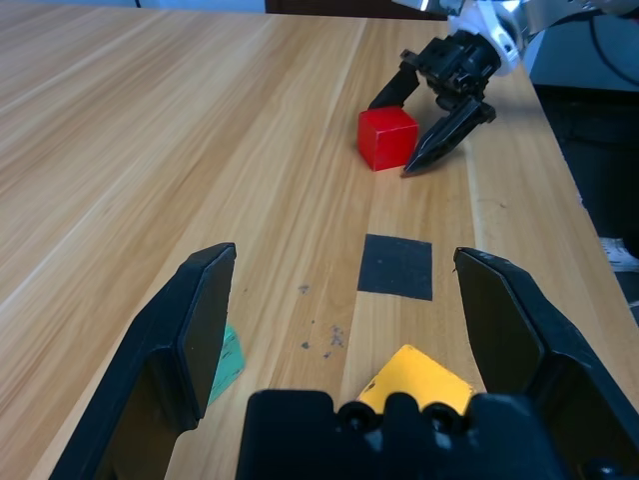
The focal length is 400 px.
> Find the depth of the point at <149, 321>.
8.1 cm
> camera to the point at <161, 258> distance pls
28.0 cm
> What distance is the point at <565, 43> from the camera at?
154.8 cm
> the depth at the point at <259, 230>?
29.9 cm
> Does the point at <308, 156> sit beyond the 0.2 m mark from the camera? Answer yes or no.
yes
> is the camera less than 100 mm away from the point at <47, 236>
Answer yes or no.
no
